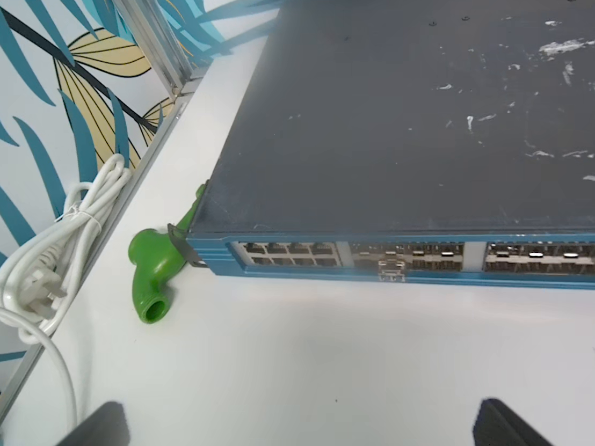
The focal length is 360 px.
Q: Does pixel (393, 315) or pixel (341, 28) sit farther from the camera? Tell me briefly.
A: I think pixel (341, 28).
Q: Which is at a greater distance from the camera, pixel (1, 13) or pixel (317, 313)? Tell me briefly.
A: Pixel (1, 13) is the farther one.
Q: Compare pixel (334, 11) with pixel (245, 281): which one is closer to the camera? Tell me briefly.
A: Pretty sure it's pixel (245, 281).
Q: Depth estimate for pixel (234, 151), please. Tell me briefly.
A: Its depth is about 25.2 cm.
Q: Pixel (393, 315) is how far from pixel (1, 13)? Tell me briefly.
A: roughly 37.7 cm
